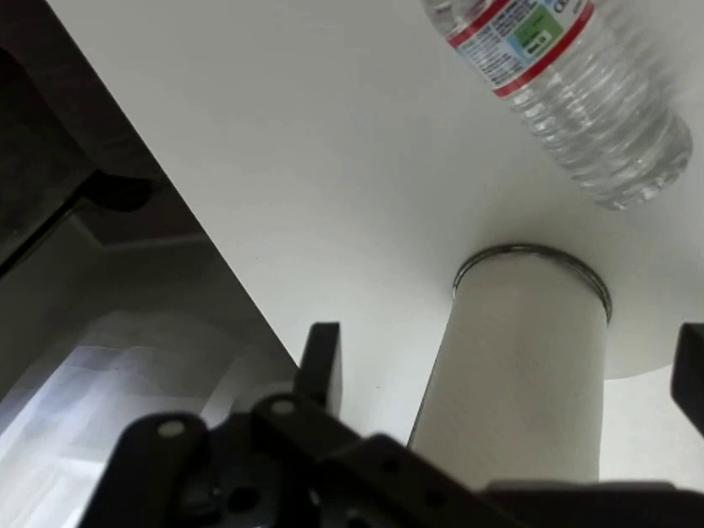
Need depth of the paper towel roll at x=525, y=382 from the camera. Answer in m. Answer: Approximately 0.391 m.
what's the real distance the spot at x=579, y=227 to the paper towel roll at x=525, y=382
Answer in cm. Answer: That's roughly 12.4 cm.
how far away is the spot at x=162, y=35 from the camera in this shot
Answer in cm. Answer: Its depth is about 44.8 cm.
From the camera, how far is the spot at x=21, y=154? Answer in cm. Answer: Somewhere near 103.9 cm.
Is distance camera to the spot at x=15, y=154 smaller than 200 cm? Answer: yes
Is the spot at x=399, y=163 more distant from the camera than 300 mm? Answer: yes
